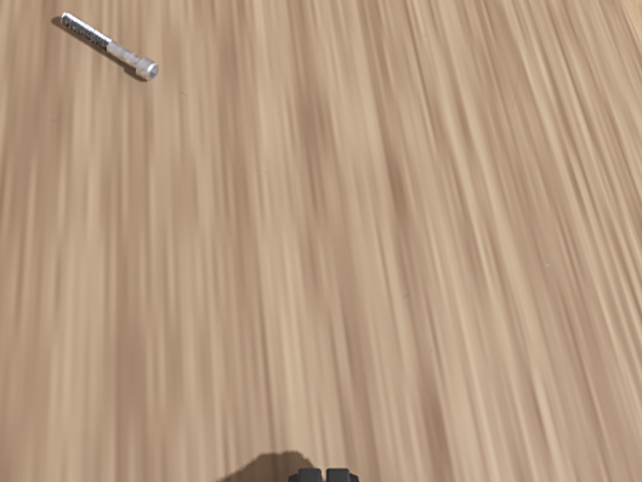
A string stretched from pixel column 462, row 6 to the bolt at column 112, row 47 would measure 13.0 centimetres.
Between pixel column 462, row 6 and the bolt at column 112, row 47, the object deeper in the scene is pixel column 462, row 6.
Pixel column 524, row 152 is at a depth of 17.8 centimetres.
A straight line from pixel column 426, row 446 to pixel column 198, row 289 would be 7.5 centimetres long.
